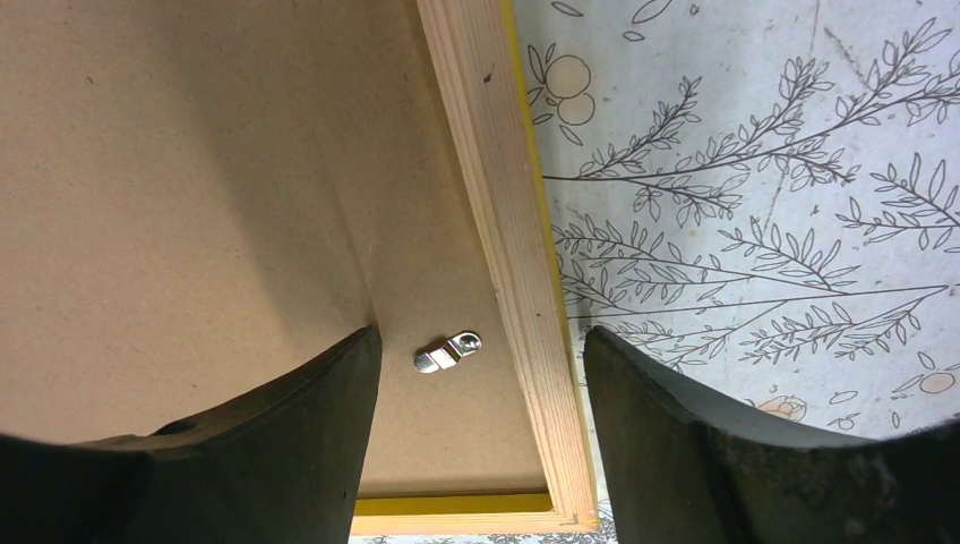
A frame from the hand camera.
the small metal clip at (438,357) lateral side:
Left
